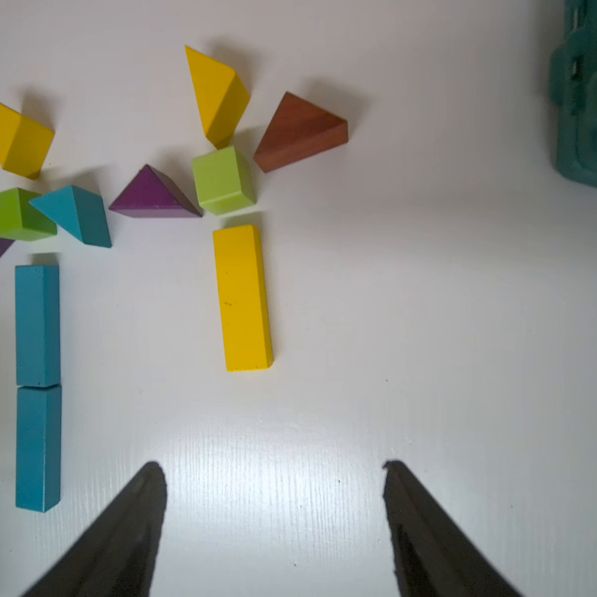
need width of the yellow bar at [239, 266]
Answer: 3.2 cm.
